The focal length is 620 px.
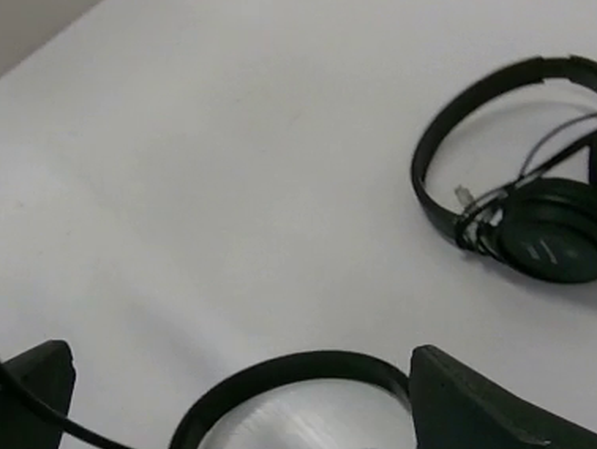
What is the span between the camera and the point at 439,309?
1.307 ft

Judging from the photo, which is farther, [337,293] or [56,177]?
[56,177]

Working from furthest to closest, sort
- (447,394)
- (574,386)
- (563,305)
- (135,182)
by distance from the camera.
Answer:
(135,182), (563,305), (574,386), (447,394)

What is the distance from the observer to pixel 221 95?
0.590 metres

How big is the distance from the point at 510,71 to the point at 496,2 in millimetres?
139

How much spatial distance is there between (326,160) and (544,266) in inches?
7.62

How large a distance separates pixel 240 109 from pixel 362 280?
22.4cm

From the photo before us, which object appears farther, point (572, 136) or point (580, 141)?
point (572, 136)

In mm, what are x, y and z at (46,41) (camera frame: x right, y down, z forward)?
(-301, -217, 740)

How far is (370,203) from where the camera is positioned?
0.466m

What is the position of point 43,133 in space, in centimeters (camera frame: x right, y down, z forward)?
(-26.0, -9.2, 62.6)

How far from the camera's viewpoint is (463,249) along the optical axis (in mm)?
416

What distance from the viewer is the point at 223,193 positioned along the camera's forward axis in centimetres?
50.9

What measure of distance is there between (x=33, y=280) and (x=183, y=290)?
0.465ft

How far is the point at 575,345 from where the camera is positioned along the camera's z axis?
14.31 inches

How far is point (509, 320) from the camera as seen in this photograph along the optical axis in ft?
1.255

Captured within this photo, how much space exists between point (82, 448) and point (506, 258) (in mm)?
301

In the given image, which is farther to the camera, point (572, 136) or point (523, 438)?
point (572, 136)

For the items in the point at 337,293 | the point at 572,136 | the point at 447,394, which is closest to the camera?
the point at 447,394

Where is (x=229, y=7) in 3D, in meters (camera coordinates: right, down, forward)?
(-0.075, -0.232, 0.682)

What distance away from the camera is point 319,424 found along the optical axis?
14.43 inches

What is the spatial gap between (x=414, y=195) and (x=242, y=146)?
0.161 metres

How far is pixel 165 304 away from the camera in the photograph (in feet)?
1.488
